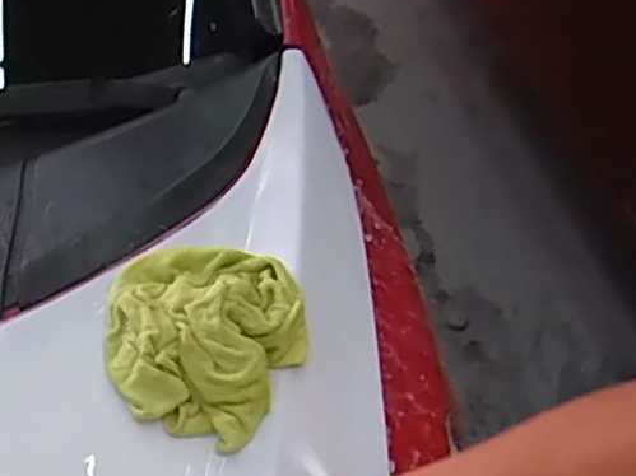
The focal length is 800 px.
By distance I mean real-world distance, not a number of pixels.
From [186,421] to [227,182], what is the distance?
0.713 ft

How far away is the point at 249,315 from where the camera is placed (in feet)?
1.819

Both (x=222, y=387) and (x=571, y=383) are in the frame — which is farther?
(x=571, y=383)

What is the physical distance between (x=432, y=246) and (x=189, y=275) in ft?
4.959

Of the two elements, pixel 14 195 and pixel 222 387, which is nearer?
pixel 222 387

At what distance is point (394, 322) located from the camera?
2.333ft

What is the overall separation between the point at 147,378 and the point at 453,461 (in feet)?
0.723

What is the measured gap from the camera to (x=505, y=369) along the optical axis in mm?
1834

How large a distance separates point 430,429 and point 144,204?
302 mm

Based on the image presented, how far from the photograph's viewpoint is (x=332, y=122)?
2.459 ft

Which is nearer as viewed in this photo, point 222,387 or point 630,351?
point 222,387

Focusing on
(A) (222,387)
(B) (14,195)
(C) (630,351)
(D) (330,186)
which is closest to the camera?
(A) (222,387)

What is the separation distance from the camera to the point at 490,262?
2.010 meters

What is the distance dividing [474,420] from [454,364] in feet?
0.480

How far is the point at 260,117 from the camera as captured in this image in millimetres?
687

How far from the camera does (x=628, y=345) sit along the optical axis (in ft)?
6.655

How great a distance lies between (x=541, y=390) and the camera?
185.9 centimetres

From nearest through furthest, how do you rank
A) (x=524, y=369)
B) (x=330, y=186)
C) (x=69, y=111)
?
(x=69, y=111), (x=330, y=186), (x=524, y=369)

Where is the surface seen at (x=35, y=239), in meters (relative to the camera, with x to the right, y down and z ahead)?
(-0.208, 0.001, 0.571)

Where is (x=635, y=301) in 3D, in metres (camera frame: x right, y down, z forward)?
(0.757, 0.164, 2.045)

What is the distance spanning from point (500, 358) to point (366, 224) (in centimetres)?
116.3

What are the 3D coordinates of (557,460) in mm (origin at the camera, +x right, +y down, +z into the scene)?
(116, 109, 396)

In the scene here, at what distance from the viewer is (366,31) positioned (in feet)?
8.488
